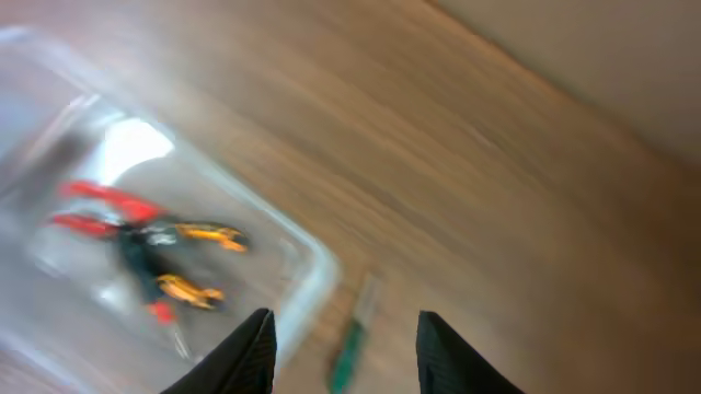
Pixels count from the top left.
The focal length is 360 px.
### I need to know if point (328, 31) is closer than 12 inches to the camera.
No

### How far does point (648, 177) sit from point (463, 268) in inches? Digits only.
10.3

### 6 inches — is point (616, 30) closer than that to the camera?
No

### Please tell me the depth of point (648, 177) as seen from the camera. I need it in inches. Digits only.
16.8

### Tell me the distance between point (328, 31) and point (263, 148). I need it in inches. Digits only.
5.9

### Estimate the distance between the camera and point (263, 148). I need it in inches. Digits only.
14.8

